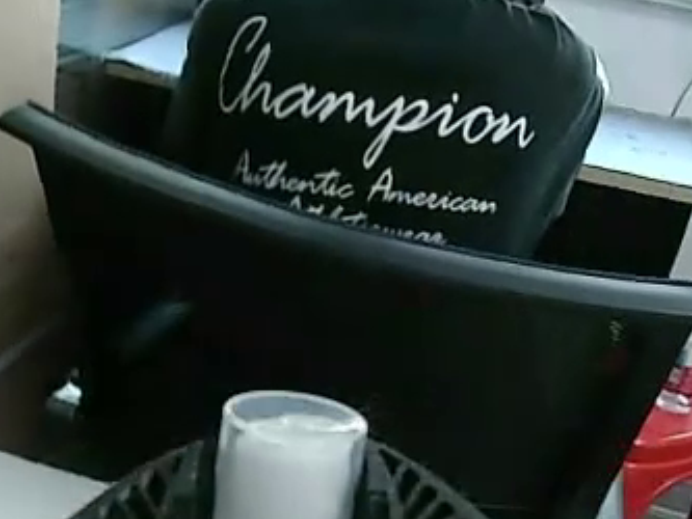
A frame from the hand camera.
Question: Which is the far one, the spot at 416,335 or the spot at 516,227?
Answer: The spot at 516,227

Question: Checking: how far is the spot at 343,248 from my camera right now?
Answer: 56.9 centimeters

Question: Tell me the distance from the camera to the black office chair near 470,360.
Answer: 61.7 centimeters

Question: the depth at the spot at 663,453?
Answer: 138.6 centimeters

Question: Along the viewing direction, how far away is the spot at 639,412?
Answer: 63.5 centimeters

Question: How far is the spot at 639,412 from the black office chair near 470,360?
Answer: 12.3 centimeters

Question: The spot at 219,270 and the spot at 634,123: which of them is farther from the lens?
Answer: The spot at 634,123

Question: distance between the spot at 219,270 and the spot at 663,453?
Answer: 99.1 centimeters

